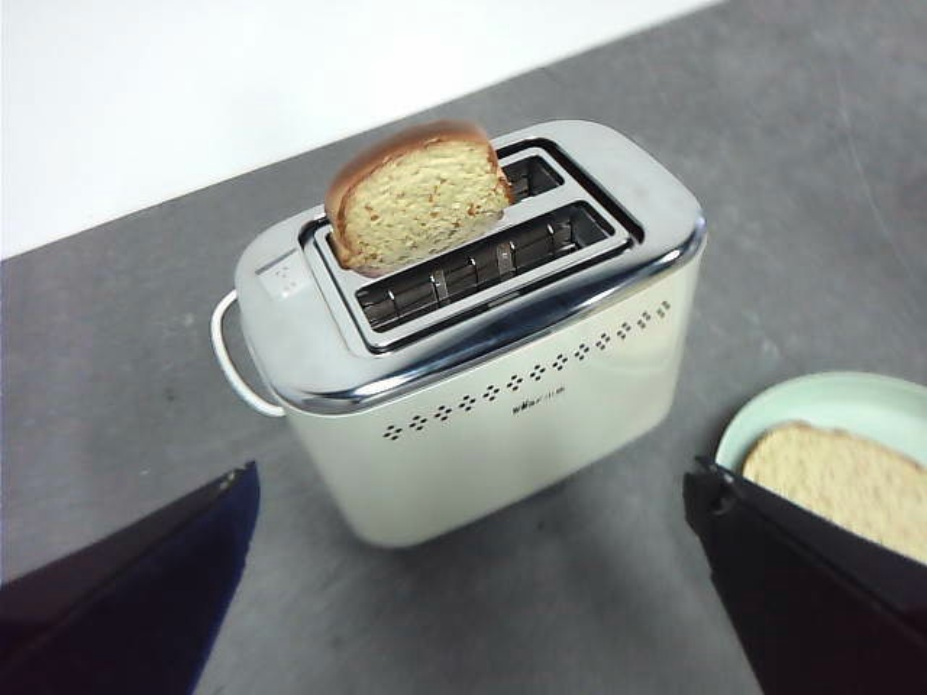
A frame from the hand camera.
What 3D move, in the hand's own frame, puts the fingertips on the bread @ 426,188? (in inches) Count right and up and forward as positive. (-1.0, +1.1, +10.1)
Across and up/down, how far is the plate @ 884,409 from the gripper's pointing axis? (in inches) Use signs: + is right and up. (+11.1, -5.0)
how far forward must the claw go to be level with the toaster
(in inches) 7.0
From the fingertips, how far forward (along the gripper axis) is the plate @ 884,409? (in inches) 11.7
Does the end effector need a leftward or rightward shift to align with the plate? right
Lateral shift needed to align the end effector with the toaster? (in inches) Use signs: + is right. -0.5
